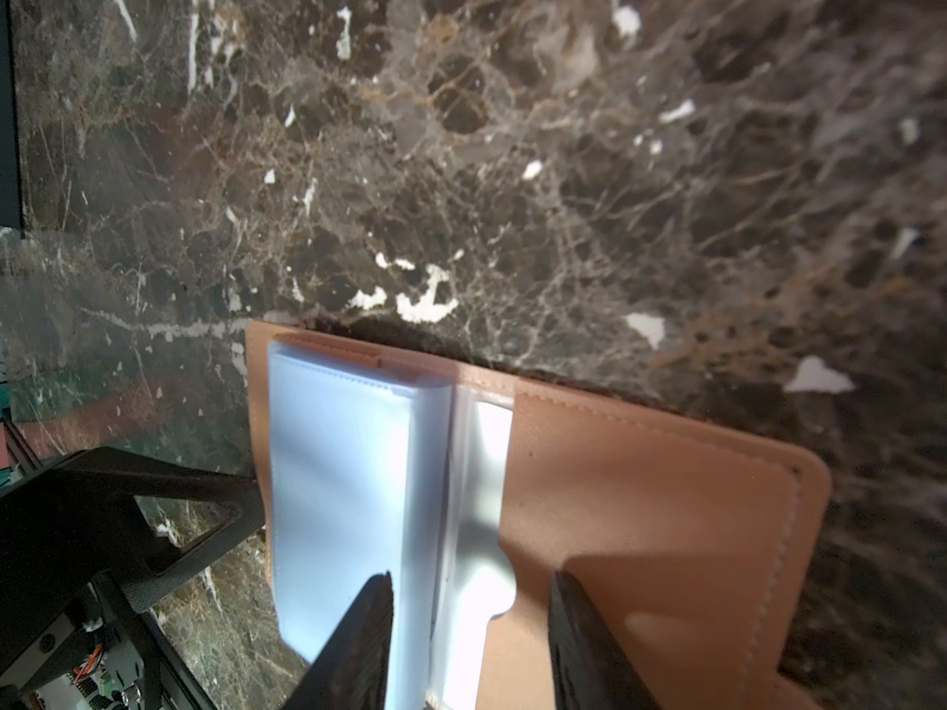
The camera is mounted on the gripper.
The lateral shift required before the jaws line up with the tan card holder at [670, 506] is 1.6 inches to the right.
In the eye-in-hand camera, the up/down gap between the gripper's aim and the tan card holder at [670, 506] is 1.1 inches up.
